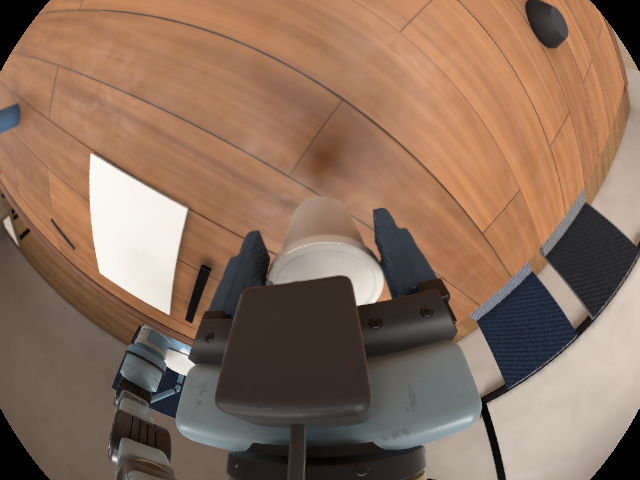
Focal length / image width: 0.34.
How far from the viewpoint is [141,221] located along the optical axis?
286 mm

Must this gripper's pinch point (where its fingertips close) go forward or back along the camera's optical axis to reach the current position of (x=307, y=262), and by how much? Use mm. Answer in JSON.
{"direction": "back", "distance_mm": 27}

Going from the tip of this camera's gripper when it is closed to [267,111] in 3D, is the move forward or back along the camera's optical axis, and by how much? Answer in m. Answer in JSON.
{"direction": "forward", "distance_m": 0.063}

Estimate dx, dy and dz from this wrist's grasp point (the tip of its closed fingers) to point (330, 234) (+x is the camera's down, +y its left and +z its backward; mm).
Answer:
(0, -8, 21)

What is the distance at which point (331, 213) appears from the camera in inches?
6.59

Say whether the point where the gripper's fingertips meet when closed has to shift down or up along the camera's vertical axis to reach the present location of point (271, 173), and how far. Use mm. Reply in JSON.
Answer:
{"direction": "up", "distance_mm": 82}

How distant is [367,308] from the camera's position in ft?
0.23

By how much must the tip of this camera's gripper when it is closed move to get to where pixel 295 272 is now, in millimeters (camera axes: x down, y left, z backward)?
(24, 14, 22)

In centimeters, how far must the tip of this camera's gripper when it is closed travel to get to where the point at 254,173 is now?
15.9

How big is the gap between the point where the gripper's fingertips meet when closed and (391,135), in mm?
176

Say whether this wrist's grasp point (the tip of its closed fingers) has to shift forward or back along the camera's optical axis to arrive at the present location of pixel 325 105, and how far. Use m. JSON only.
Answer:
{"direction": "forward", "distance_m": 0.062}

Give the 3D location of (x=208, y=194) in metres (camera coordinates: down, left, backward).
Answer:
(-0.065, 0.159, -0.278)

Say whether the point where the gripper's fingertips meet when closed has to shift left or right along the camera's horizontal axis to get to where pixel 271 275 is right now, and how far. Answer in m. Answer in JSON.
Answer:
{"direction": "left", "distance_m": 0.030}

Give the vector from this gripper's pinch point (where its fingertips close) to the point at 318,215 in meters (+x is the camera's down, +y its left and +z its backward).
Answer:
(-0.015, 0.000, -0.005)

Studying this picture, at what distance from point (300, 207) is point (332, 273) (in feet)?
0.27

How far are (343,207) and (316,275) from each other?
8.0 cm

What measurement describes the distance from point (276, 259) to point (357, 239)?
0.06m

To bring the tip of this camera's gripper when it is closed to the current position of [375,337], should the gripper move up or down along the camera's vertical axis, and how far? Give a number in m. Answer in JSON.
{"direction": "down", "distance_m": 0.033}

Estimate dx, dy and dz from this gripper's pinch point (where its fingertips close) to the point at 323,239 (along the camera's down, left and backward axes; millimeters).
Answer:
(3, -3, 34)

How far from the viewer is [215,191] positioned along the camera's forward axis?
276mm
